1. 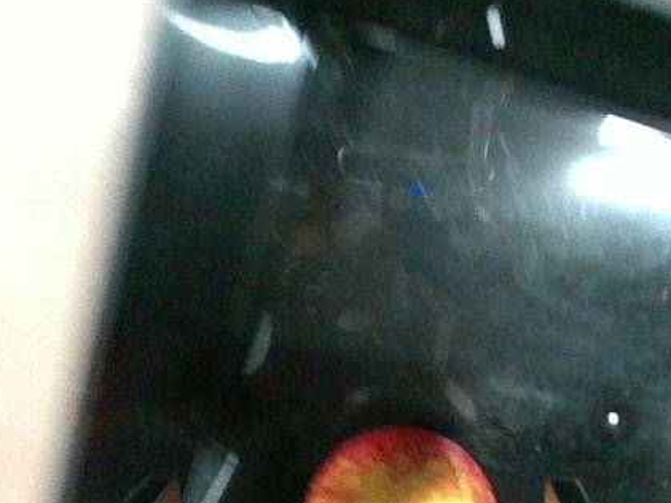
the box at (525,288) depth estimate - 22 centimeters
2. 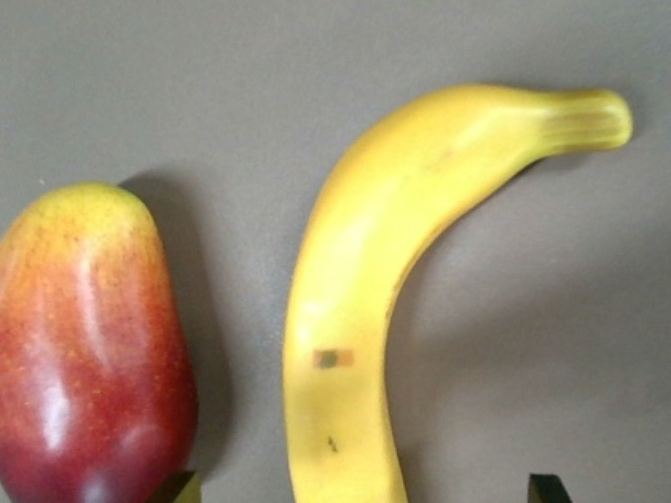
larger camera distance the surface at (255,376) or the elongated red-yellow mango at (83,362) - the surface at (255,376)
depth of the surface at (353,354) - 18 centimeters
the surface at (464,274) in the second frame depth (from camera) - 21 centimeters
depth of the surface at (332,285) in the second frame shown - 18 centimeters
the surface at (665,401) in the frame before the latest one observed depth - 22 centimeters
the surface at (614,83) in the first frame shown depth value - 18 centimeters
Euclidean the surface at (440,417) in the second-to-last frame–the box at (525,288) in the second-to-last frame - 6 centimeters
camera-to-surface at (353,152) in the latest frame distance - 18 centimeters
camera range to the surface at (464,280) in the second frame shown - 21 centimeters
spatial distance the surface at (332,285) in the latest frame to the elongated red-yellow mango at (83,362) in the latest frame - 8 centimeters
